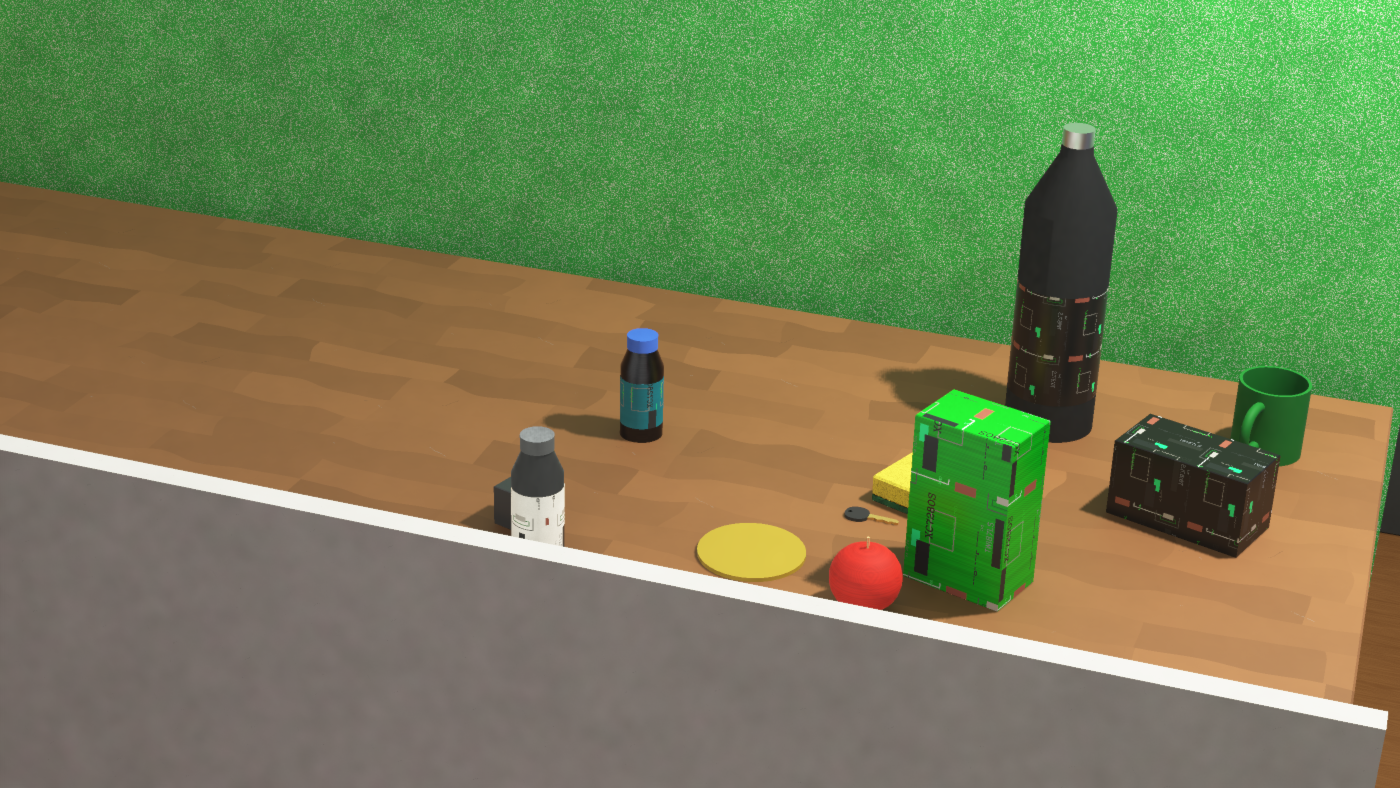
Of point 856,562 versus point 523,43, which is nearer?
point 856,562

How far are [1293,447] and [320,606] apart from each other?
3.403 ft

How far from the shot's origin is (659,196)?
2483 millimetres

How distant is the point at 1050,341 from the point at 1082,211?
13.5 cm

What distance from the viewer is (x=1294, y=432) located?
6.954 feet

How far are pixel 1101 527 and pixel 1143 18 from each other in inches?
21.55

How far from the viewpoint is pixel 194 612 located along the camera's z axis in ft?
5.13

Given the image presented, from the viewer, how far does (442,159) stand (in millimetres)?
2556

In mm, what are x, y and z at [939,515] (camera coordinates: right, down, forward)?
(205, 104, 1880)

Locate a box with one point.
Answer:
(975, 498)

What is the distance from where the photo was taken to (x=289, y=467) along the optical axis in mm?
2079

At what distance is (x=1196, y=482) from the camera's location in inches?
77.50

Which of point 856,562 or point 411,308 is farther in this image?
point 411,308

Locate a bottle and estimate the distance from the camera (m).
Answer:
(537, 489), 1.887 m

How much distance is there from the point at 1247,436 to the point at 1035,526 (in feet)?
1.02

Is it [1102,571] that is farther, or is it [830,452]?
[830,452]

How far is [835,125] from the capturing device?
2377 millimetres

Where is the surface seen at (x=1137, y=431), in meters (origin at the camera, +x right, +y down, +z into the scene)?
(0.403, 0.035, 2.022)

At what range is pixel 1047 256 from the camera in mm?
2084
